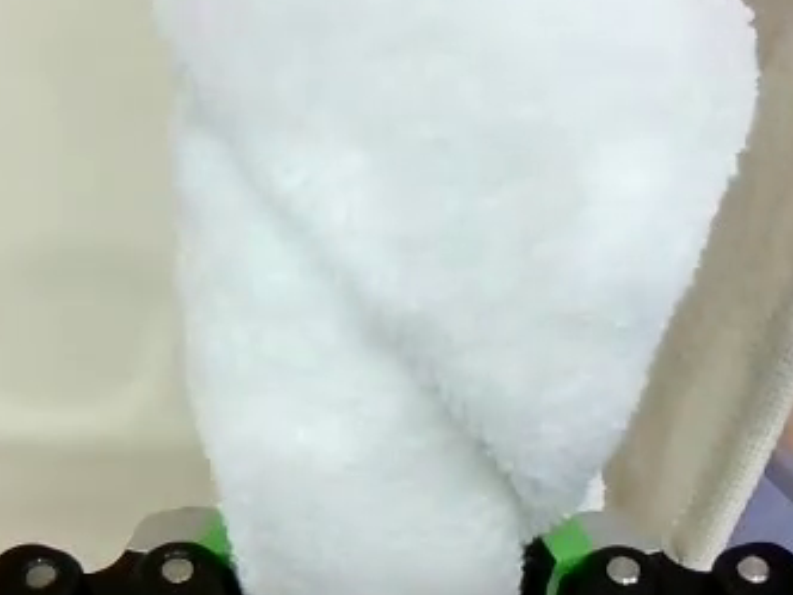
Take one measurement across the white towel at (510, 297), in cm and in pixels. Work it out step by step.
Actual size ≈ 6.3 cm
Endpoints: (182, 323), (690, 284)
Apparent size = sqrt((690 - 182)^2 + (323 - 284)^2) = 509 px
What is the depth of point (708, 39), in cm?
9.1
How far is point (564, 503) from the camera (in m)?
0.114
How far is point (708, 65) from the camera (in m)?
0.091
